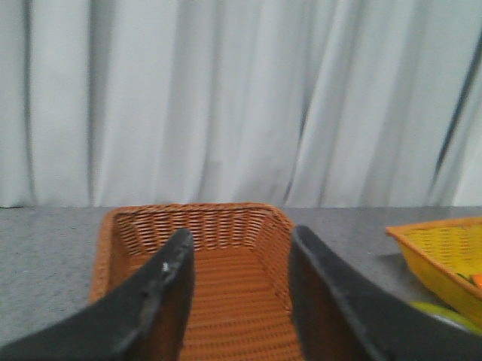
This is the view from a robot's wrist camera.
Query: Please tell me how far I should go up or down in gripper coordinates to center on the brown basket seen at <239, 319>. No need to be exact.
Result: 22 centimetres down
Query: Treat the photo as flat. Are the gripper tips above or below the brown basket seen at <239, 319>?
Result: above
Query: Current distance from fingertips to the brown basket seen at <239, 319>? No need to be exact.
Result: approx. 32 centimetres
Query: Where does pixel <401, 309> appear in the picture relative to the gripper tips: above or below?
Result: below
